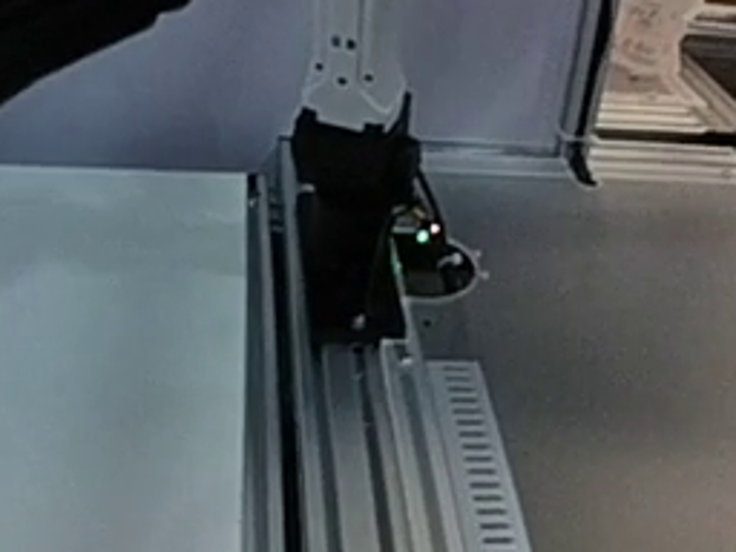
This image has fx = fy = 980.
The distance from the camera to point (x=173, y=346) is 67.1 cm.
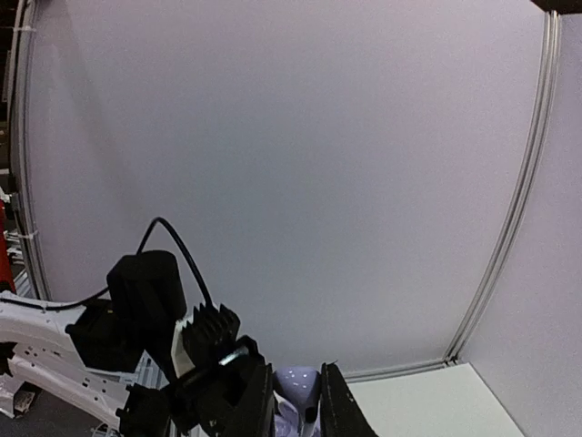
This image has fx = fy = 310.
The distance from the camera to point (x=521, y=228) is 59.9 cm.
